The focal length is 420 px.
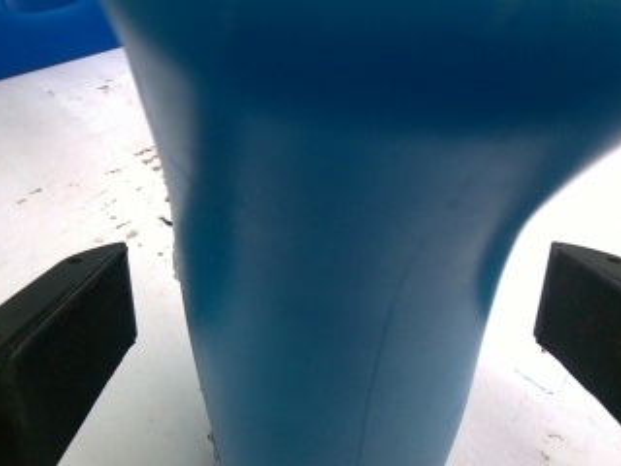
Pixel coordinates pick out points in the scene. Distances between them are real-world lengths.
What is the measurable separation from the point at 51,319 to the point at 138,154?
228mm

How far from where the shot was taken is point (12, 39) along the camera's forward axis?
344mm

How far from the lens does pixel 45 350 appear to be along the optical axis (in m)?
0.061

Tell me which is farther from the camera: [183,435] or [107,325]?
[183,435]

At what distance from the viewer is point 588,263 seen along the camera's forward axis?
0.083 meters

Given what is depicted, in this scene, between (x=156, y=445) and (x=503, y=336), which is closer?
(x=156, y=445)

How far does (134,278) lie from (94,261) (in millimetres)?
119

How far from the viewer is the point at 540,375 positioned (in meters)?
0.165

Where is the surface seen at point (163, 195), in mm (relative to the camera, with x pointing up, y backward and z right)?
(22, -240, -84)

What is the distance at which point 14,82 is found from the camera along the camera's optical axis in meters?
0.350

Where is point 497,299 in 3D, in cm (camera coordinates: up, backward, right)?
(-3.0, -19.1, 8.3)

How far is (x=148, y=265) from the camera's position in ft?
0.652

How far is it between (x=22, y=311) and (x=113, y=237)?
15.9 centimetres

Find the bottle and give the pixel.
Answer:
[340,241]

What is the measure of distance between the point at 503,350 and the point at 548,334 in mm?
88

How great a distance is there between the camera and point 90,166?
258 millimetres

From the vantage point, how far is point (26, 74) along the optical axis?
1.187ft

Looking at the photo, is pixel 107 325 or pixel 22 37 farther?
pixel 22 37
